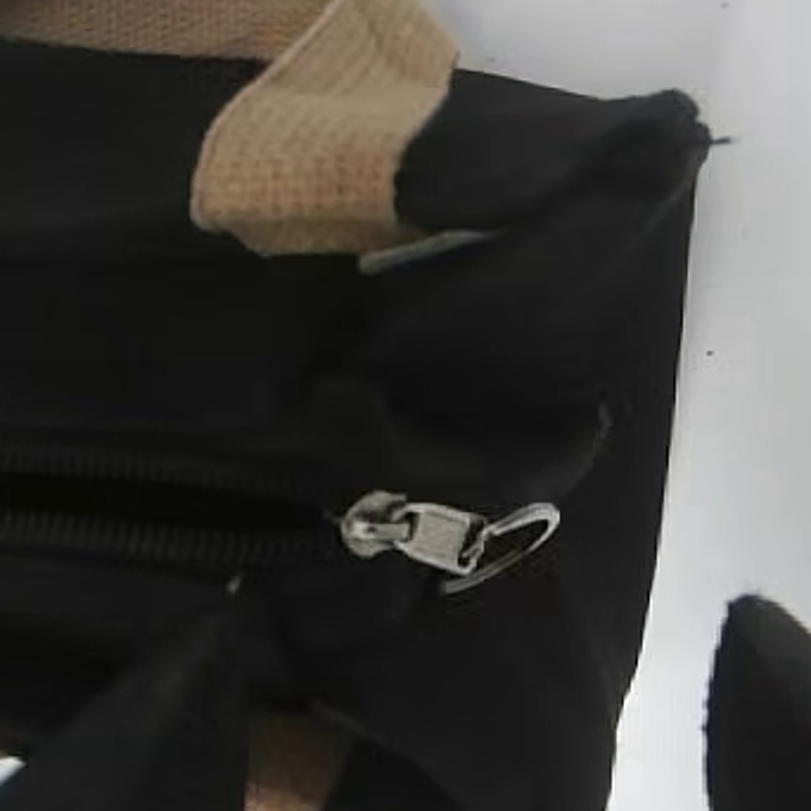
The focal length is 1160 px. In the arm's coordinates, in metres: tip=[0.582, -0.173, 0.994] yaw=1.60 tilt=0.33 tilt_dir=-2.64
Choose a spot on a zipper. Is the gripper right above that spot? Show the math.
Zipper: pixel (449, 532)
Where the gripper would land: (529, 573)
Offset right in the picture ≈ -0.009 m
Offset up in the picture ≈ 0.010 m
Picture right, in the arm's axes = (cos(yaw), sin(yaw)) = (cos(1.60), sin(1.60)) = (-0.029, 1.000)
Picture up, in the arm's axes = (-sin(yaw), cos(yaw)) = (-1.000, -0.029)
Move = offset right × picture right + offset up × picture up = -0.009 × (-0.029, 1.000) + 0.010 × (-1.000, -0.029) = (-0.010, -0.009) m
Goal = tip + move = (0.582, -0.173) + (-0.010, -0.009) = (0.572, -0.182) m
Length of the move = √((-0.010)² + (-0.009)²) = 0.013 m
Lined up (within 0.02 m)? 0.013 < 0.02, so yes
